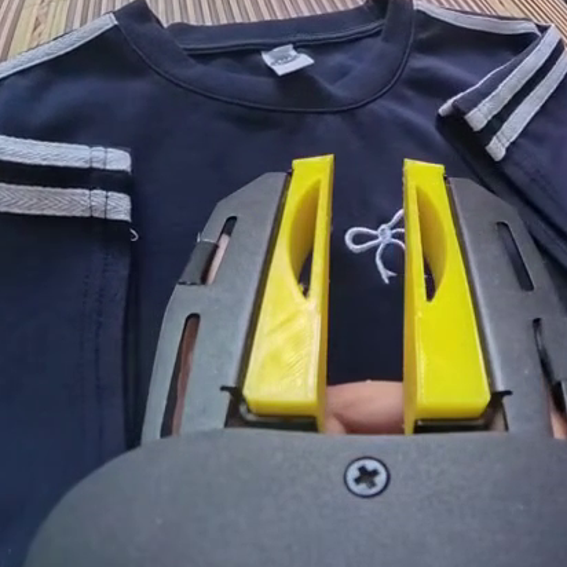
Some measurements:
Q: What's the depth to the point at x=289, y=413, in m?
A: 0.072 m
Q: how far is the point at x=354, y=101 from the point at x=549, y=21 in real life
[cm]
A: 32.2 cm
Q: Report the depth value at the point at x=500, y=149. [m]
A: 0.216 m
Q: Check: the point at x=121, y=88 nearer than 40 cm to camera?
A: yes
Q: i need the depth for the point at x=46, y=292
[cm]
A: 18.0 cm
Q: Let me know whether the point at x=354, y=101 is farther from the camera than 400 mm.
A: no
